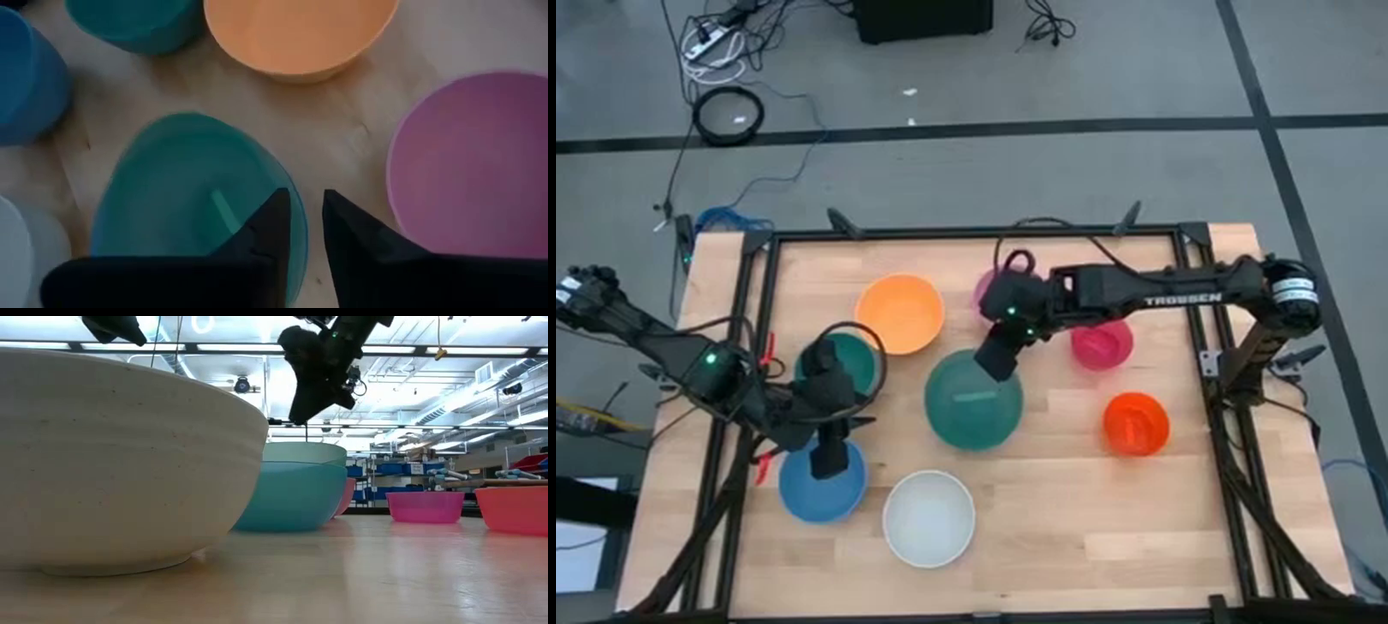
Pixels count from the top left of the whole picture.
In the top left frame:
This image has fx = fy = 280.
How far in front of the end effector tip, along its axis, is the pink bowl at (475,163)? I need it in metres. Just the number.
0.117

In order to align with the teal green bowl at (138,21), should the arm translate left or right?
left

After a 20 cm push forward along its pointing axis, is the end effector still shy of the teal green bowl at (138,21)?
yes

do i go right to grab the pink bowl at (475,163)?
yes

